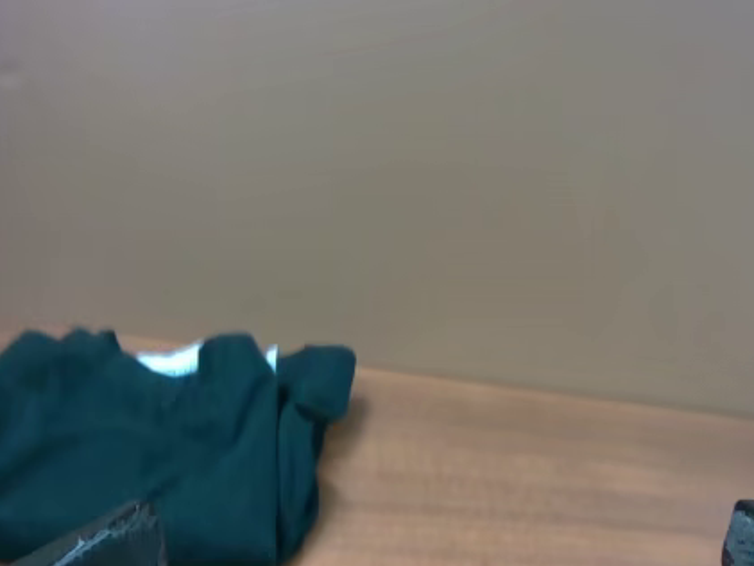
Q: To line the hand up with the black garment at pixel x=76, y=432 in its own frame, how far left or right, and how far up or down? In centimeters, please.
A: left: 24.6 centimeters, down: 16.0 centimeters
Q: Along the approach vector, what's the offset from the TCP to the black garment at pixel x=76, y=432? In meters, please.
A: 0.240 meters
